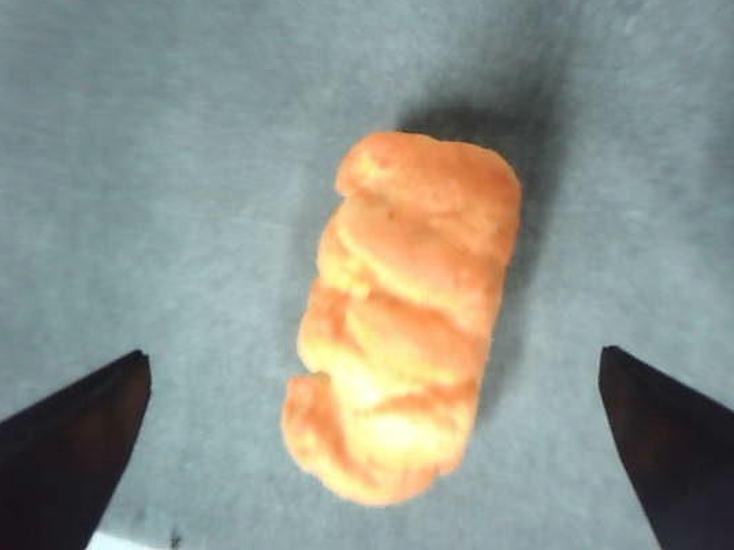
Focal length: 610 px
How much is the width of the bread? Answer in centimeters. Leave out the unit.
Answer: 5.3
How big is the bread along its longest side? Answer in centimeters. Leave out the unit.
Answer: 9.9
